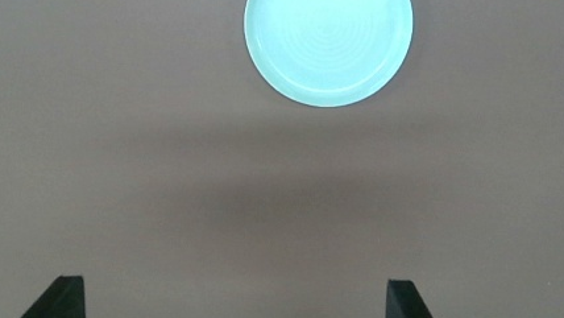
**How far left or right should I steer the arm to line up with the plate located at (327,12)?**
Right by 0.074 metres.

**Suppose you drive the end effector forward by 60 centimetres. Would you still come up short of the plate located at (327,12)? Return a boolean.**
False

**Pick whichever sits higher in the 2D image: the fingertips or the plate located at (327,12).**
The plate located at (327,12).

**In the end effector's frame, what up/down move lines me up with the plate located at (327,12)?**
Up by 0.119 metres.

